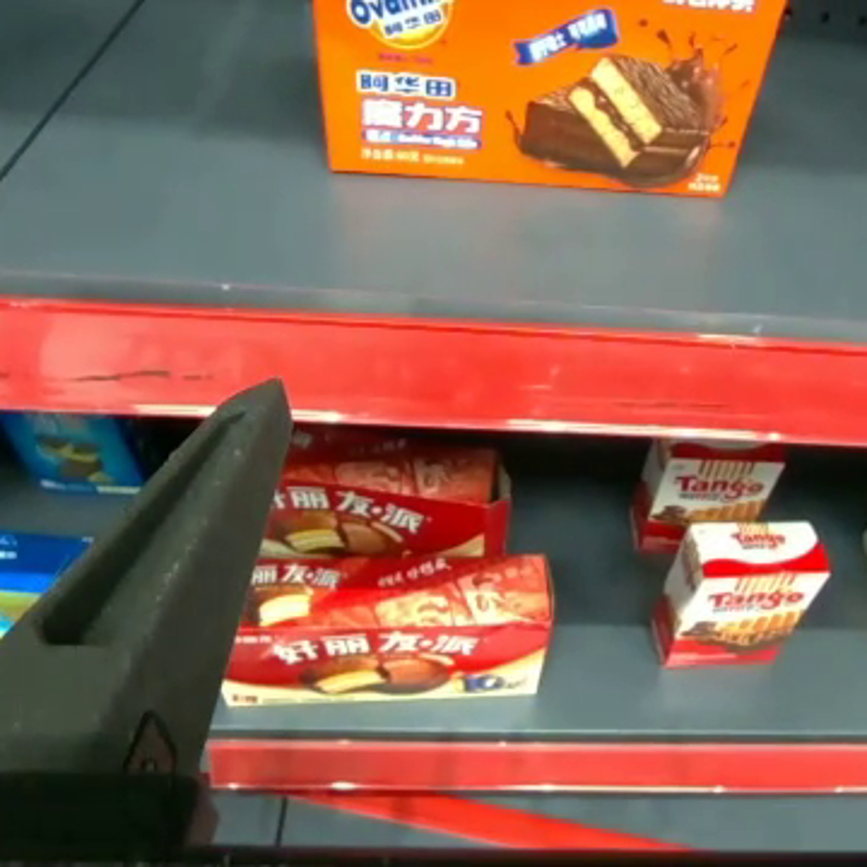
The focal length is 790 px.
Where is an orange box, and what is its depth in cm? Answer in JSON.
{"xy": [588, 95], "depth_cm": 32.4}
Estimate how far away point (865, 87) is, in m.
0.473
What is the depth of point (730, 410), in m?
0.316
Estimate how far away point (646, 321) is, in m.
0.298
